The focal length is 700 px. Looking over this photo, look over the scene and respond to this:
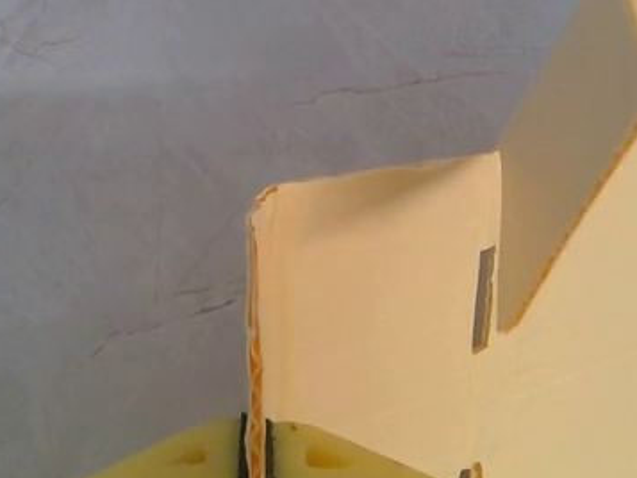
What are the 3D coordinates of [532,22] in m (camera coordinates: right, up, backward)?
(0.066, 0.067, -0.219)

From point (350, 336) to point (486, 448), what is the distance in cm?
5.2

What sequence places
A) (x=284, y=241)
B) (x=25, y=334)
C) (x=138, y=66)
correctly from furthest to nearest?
(x=138, y=66), (x=25, y=334), (x=284, y=241)

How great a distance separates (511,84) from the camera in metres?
0.207

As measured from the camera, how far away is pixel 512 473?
6.35 inches

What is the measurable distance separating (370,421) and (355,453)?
51 millimetres

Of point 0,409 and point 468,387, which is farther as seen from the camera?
point 468,387

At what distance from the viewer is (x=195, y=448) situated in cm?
8.1

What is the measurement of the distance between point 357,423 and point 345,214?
0.134 ft

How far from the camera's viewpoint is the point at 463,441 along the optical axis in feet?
0.490

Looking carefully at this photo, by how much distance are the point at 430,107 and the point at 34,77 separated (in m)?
0.102

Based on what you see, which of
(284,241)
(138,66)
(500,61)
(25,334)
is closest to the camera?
(284,241)

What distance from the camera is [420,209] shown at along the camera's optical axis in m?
0.123

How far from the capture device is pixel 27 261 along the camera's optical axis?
132 mm

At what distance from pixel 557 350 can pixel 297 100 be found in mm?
83

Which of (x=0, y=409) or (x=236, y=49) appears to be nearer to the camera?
(x=0, y=409)

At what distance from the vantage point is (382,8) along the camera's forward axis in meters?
0.191

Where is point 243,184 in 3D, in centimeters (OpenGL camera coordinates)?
(-1.7, 1.2, -15.8)

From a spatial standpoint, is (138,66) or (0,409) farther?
(138,66)

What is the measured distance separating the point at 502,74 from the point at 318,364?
0.403ft

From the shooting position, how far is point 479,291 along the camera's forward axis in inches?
5.46

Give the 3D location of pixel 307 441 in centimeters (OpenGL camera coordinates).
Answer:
(-0.1, -2.4, -8.4)

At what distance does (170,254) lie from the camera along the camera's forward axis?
0.478 ft
